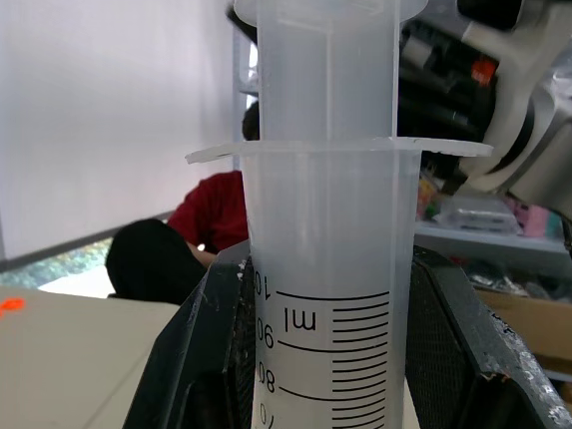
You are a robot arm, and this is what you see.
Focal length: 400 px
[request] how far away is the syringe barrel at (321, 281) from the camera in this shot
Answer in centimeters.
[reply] Close to 7.7 cm.
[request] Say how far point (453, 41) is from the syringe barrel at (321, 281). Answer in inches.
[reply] About 5.3 in apart.
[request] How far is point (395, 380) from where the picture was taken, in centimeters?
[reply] Approximately 8.4 cm.
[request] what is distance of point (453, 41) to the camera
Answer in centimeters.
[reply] About 16.1 cm.
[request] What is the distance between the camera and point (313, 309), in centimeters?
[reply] Point (313, 309) sits about 7.7 cm away.
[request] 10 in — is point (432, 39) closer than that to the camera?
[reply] yes
